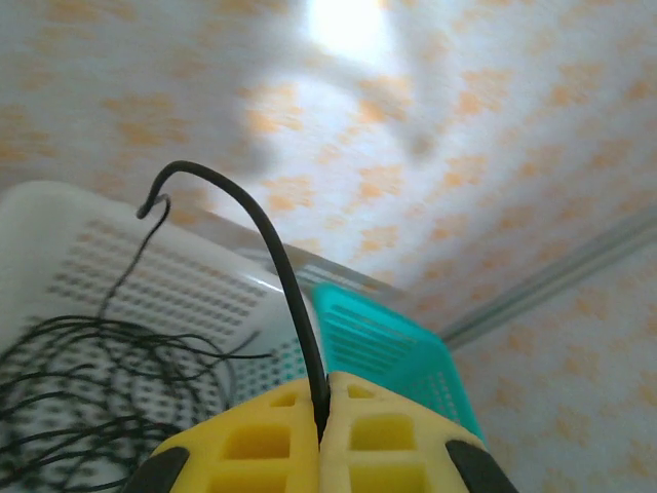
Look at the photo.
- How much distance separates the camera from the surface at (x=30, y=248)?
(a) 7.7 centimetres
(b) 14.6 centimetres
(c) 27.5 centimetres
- c
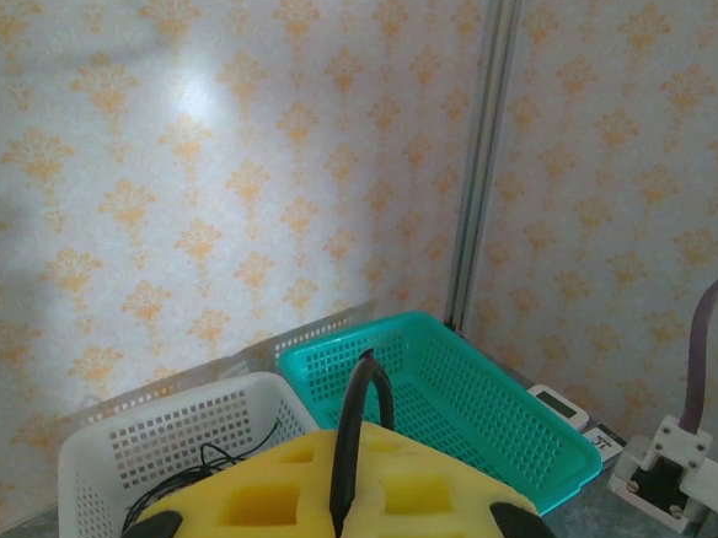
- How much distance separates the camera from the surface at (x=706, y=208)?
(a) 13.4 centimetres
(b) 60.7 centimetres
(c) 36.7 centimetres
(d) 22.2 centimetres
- b
